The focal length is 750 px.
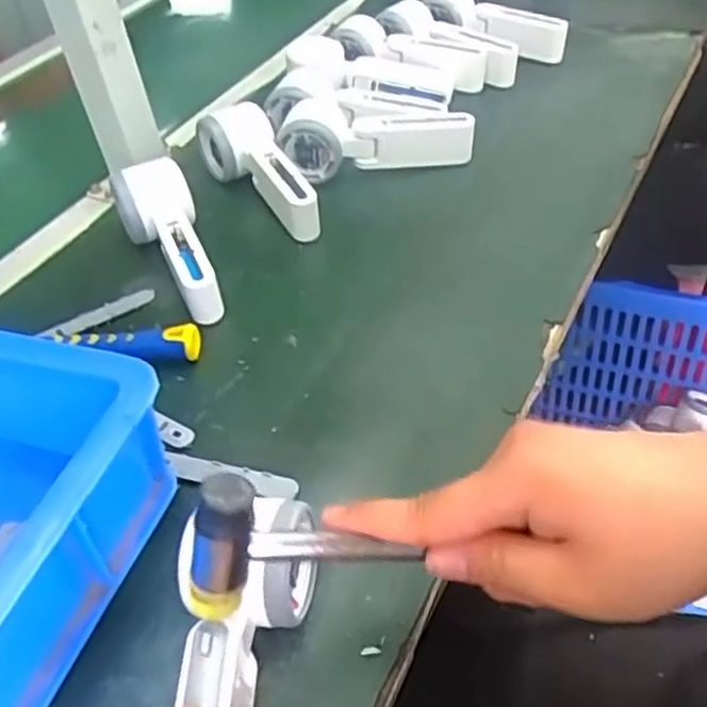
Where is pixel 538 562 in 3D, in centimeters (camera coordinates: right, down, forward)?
(7.3, 8.3, 29.6)

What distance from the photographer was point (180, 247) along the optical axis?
21.37 inches

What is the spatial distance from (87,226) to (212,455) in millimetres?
290

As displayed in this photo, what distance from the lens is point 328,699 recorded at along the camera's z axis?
346 mm

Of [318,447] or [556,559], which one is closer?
[556,559]

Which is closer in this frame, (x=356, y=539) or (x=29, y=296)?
(x=356, y=539)

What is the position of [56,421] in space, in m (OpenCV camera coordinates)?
(-0.163, 0.037, 0.414)

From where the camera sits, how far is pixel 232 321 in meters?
0.539

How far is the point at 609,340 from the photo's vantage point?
1.102 metres

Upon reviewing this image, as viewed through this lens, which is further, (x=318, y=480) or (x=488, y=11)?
(x=488, y=11)

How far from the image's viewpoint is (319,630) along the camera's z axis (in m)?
0.368

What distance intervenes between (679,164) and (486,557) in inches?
30.64

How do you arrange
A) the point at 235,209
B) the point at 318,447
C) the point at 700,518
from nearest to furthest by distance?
the point at 700,518 < the point at 318,447 < the point at 235,209

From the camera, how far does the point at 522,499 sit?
11.35 inches

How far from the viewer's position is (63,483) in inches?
13.23

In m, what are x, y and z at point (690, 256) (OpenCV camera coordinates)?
(0.441, -0.128, 0.984)

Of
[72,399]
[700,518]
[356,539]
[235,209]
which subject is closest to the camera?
[700,518]

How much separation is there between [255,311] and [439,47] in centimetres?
37.6

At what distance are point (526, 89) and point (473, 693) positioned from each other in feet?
1.896

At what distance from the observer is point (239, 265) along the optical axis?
23.24 inches

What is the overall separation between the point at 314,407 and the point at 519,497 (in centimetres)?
20.9

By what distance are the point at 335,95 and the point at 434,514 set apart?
49.3 centimetres

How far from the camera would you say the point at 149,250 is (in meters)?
0.602
